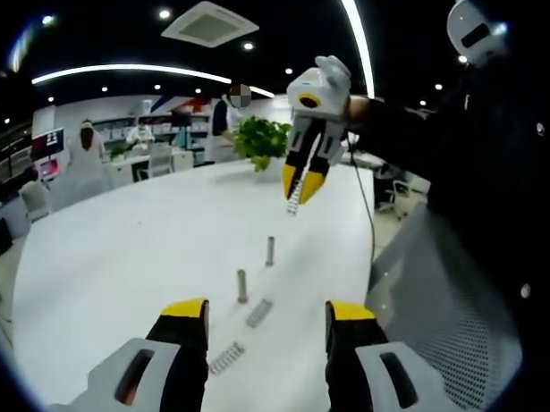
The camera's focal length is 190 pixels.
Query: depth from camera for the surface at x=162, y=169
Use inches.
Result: 104.2
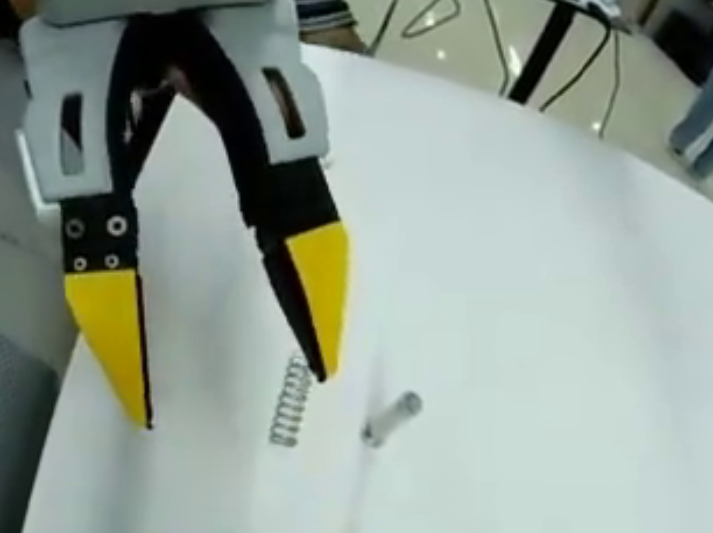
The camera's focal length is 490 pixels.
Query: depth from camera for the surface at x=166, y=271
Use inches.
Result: 11.8
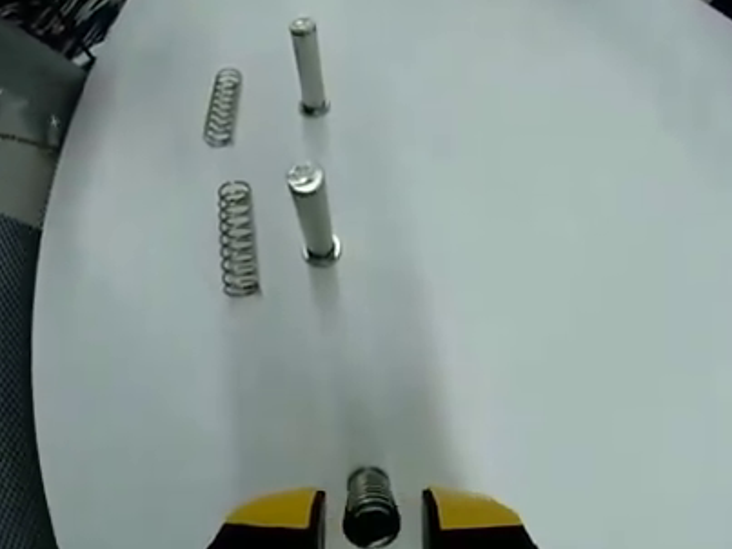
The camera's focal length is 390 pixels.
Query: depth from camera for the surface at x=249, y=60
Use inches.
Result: 8.6
